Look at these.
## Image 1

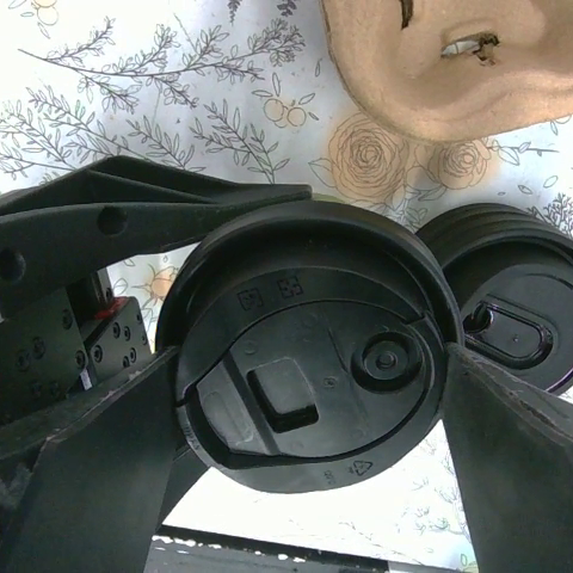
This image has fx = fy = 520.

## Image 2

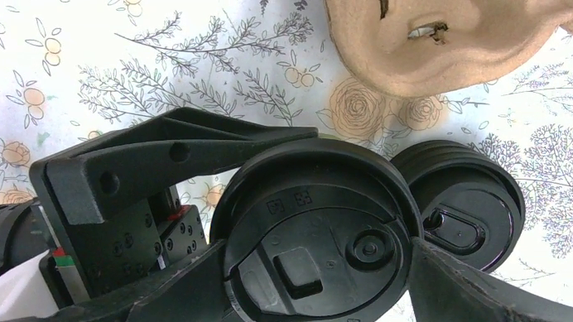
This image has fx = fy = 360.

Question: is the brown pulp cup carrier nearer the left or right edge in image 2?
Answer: Right.

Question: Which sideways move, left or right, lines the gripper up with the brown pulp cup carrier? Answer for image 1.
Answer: Right.

